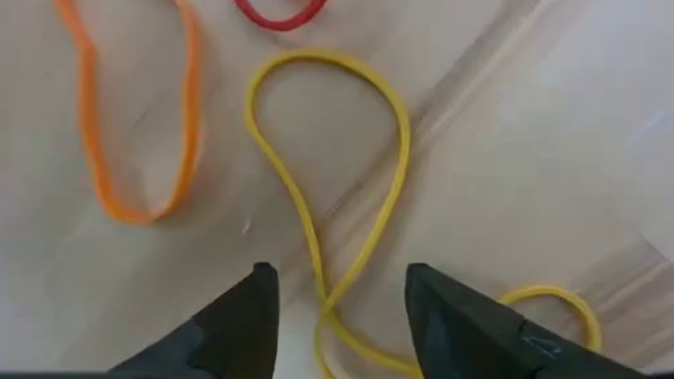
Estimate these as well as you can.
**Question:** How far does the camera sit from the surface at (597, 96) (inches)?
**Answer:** 4.2 inches

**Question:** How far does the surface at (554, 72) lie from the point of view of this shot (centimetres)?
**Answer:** 10.7 centimetres

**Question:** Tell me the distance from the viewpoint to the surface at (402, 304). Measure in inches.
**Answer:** 4.5 inches

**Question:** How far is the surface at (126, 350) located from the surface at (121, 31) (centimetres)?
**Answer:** 8.9 centimetres

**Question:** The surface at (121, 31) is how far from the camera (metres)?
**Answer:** 0.110 metres

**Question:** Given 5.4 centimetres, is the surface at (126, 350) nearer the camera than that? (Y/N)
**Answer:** N

